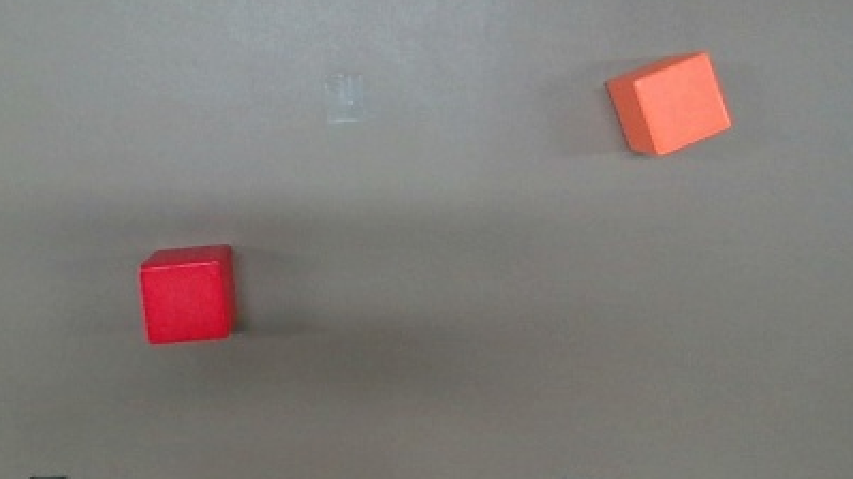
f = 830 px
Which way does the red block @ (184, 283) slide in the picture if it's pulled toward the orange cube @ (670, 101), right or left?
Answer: right
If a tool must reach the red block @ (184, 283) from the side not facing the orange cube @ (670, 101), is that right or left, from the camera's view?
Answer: left
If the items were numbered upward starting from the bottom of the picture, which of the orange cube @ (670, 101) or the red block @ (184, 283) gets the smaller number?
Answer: the red block
